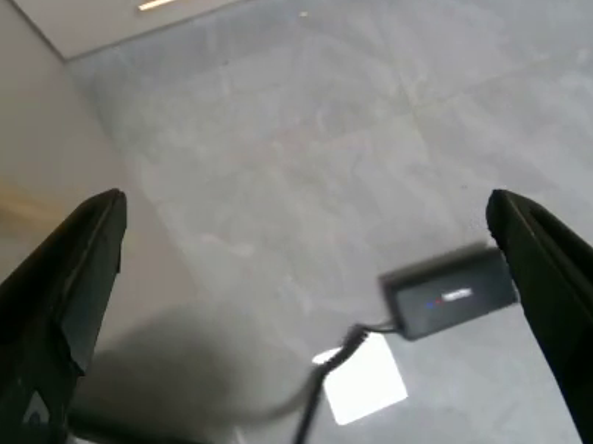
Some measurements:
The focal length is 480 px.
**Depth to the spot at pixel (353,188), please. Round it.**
81 centimeters

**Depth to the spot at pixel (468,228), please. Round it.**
81 centimeters

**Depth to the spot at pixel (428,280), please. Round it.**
76 centimeters

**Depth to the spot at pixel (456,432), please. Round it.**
78 centimeters

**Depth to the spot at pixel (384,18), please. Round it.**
86 centimeters

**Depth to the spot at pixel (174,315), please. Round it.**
76 centimeters

